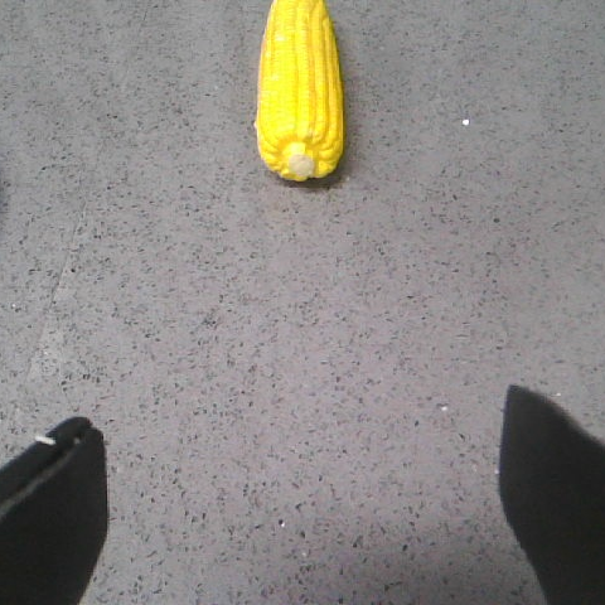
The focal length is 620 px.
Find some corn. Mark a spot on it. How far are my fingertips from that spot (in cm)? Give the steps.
Where the fingertips would meet: at (310, 458), depth: about 11.7 cm
Corn: at (300, 107), depth: about 34.0 cm
Ahead = object depth - fingertip depth = 34.0 - 11.7 = 22.3 cm
Right of the fingertips: about 0.0 cm
Down from the fingertips: about -13.0 cm
Distance = sqrt(ahead^2 + right^2 + down^2) = sqrt(22.3^2 + 0.0^2 + (-13.0)^2) = 25.8 cm
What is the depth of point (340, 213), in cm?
35.5
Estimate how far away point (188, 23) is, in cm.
46.2
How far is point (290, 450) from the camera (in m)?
0.277
